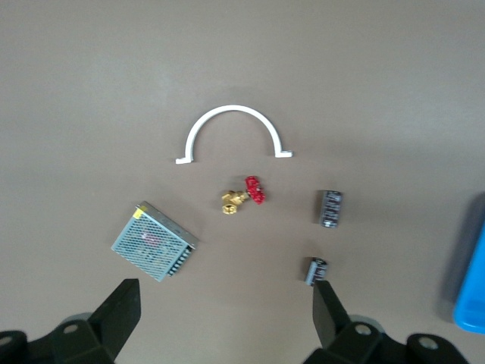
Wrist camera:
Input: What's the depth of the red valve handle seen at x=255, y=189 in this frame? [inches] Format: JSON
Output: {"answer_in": 19.4}
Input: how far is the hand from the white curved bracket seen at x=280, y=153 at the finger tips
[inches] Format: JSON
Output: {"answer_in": 14.1}
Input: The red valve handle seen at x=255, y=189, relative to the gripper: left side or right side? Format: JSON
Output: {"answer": "right"}
